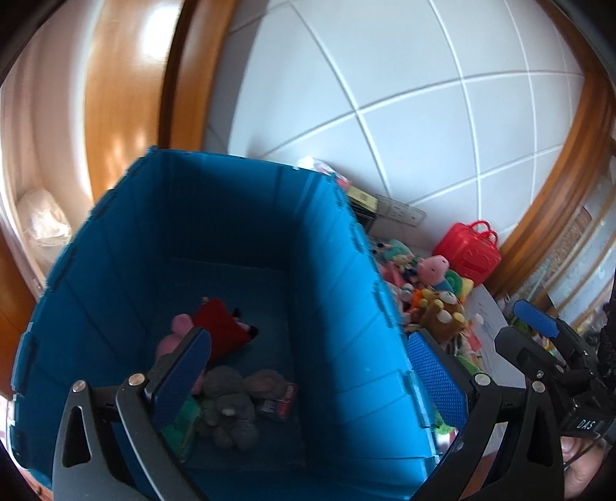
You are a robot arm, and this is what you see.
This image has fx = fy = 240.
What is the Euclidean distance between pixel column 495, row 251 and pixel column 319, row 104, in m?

~0.912 meters.

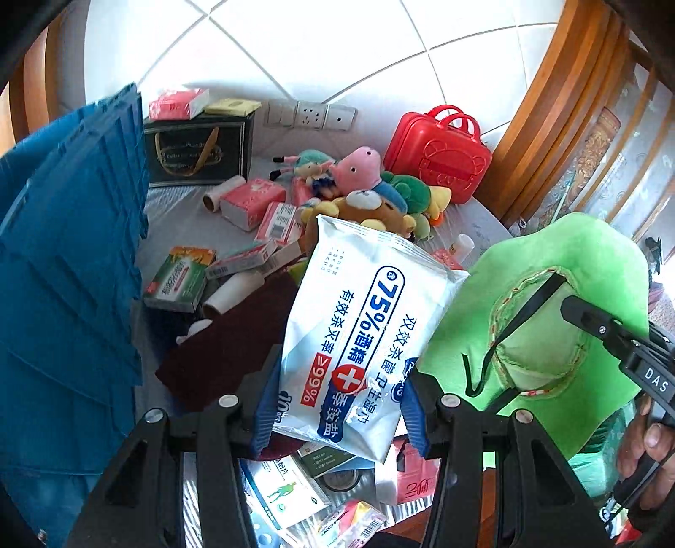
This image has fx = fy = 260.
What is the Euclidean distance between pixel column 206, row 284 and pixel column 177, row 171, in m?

~0.326 meters.

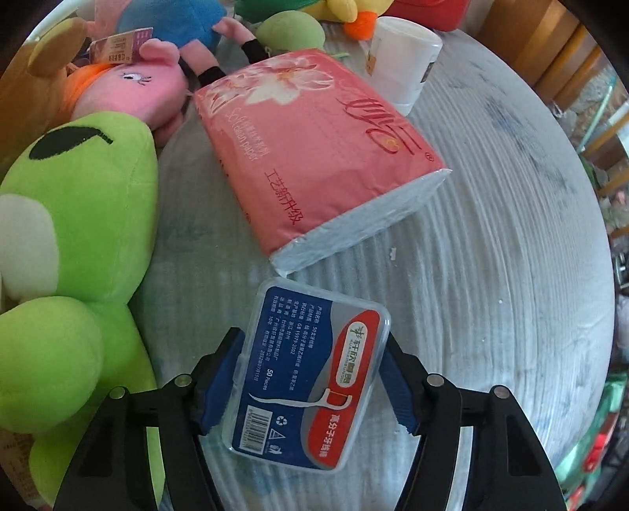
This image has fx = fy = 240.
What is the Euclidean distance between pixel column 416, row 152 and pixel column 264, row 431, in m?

~0.133 meters.

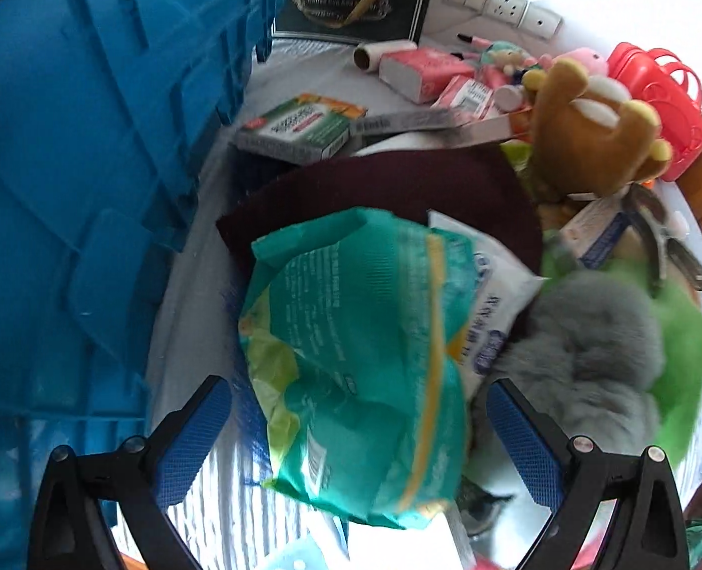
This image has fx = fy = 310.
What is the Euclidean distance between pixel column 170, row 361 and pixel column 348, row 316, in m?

~0.184 meters.

